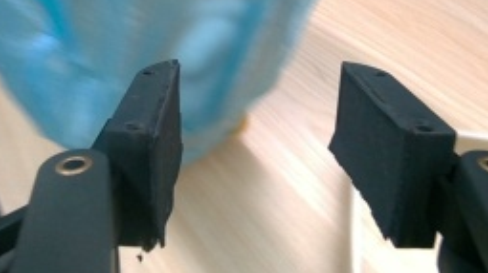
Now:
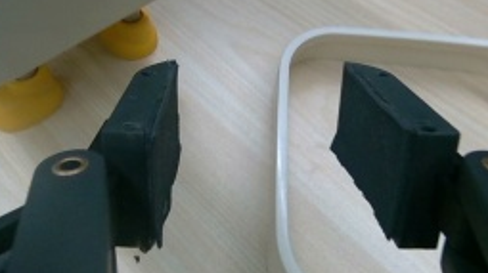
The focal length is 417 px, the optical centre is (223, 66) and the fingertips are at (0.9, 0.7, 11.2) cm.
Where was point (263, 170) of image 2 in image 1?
[337, 240]
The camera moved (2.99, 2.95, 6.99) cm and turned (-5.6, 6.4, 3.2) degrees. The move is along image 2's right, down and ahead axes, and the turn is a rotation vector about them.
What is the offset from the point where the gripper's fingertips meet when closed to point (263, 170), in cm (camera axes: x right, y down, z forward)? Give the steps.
Match in image 1: (337, 240)
Lens distortion: small, but the point shifts too little to triangulate reliably
Depth ~ 24.3 cm
Right of the camera = (x - centre x) * depth / focal length = (263 - 223) * 24.3 / 417 = 2.3 cm
Down from the camera = (y - centre y) * depth / focal length = (170 - 66) * 24.3 / 417 = 6.1 cm
Offset = (right, down, depth) - fingertips = (2.3, 6.1, 24.3) - (0.9, 0.7, 11.2) = (1.4, 5.4, 13.1) cm
Between the fingers? no
